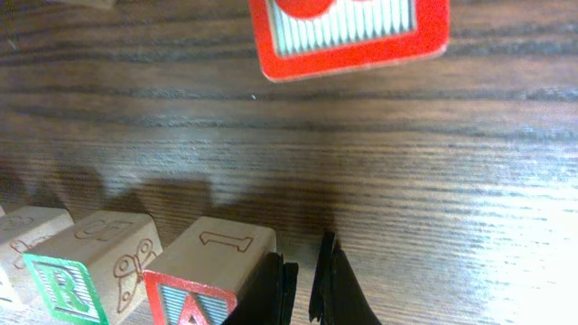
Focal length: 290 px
In terms of depth, which comes first from the camera: point column 77, row 131 or point column 554, row 122?

point column 554, row 122

Distance of point column 84, row 134 relative to point column 313, row 240? Report lengths in centimeters. Digits only.

9.7

What is the distance between the camera and point column 84, row 134? Report lengths in centimeters. Digits only.

11.3

Point column 279, row 166 — depth? Report lengths in centimeters. Digits only.

9.2

How far is point column 374, row 114 from me, looking through this camera? Report lengths in centimeters. Digits only.

7.8

Point column 400, row 148 — depth? Report lengths in centimeters. Digits only.

7.9

